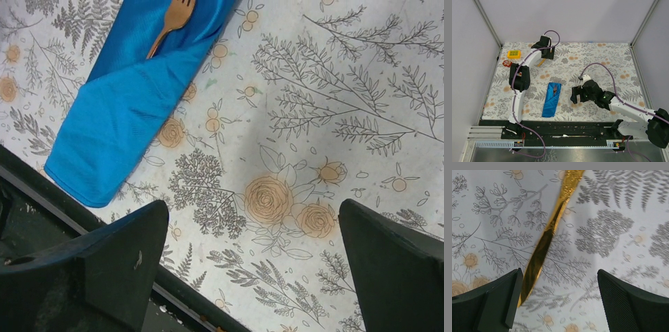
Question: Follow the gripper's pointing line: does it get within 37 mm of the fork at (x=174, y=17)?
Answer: Nope.

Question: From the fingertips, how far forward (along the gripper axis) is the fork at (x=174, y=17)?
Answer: 169 mm.

